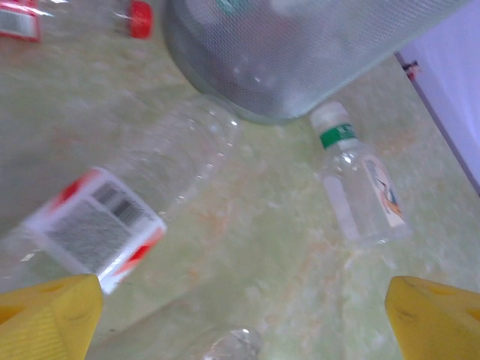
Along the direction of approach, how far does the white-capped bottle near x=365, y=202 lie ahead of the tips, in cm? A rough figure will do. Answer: ~19 centimeters
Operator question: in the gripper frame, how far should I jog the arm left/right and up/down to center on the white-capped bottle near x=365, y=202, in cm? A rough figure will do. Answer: right: 13 centimeters, down: 10 centimeters
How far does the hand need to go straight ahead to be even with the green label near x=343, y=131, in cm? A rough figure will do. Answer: ~25 centimeters
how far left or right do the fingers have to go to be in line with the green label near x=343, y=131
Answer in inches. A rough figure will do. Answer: right: 4 inches
